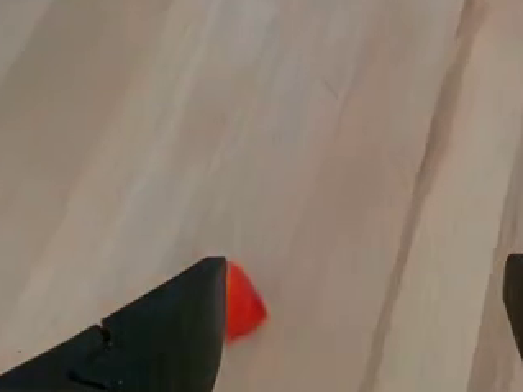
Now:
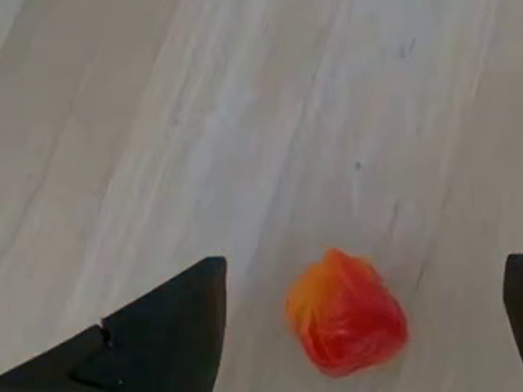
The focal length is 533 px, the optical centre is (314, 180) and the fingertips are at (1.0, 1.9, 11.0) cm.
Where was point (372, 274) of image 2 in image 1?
[244, 274]
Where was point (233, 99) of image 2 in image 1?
[162, 153]
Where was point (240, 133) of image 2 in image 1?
[166, 175]
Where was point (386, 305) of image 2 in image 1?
[252, 293]
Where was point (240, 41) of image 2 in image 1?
[169, 116]
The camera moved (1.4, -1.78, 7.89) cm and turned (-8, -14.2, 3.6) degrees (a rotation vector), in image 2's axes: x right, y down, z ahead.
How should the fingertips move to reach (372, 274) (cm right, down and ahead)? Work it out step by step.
Match in image 1: (244, 274)
Lens distortion: small
With the camera's turn undone = (244, 274) rotated by (8, 14.2, -3.6) degrees = (381, 198)
Shift in y = 198 - 274 = -76 px
Pixels from centre = 198 - 180 = 18 px
Depth = (focal length · move down - pixels from centre · move ahead) / shift = (533 · (-1.78) - 18 · 7.89) / (-76) = (-948.74 - 142.02) / (-76) = -1090.76 / (-76) = 14.4 cm
Right of the camera = (x - centre x) · depth / focal length = (372 - 314) · 14.4 / 533 = 1.6 cm
Down from the camera = (y - centre y) · depth / focal length = (274 - 180) · 14.4 / 533 = 2.5 cm
Offset = (right, down, depth) - fingertips = (1.6, 2.5, 14.4) - (1.0, 1.9, 11.0) = (0.6, 0.6, 3.4) cm
If I closed now, would that point be between the fingertips? no
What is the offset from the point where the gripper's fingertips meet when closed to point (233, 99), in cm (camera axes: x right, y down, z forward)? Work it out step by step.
Match in image 1: (162, 153)
Lens distortion: small
With the camera's turn undone = (162, 153) rotated by (8, 14.2, -3.6) degrees = (293, 85)
Shift in x = 293 - 233 = 60 px
Pixels from centre = 293 - 314 = -21 px
Depth = (focal length · move right - pixels from centre · move ahead) / shift = (533 · 1.4 - (-21) · 7.89) / 60 = (746.2 - (-165.69)) / 60 = 911.89 / 60 = 15.2 cm
Right of the camera = (x - centre x) · depth / focal length = (233 - 314) · 15.2 / 533 = -2.3 cm
Down from the camera = (y - centre y) · depth / focal length = (99 - 180) · 15.2 / 533 = -2.3 cm
Offset = (right, down, depth) - fingertips = (-2.3, -2.3, 15.2) - (1.0, 1.9, 11.0) = (-3.3, -4.2, 4.2) cm
If I closed now, would that point be between the fingertips? no
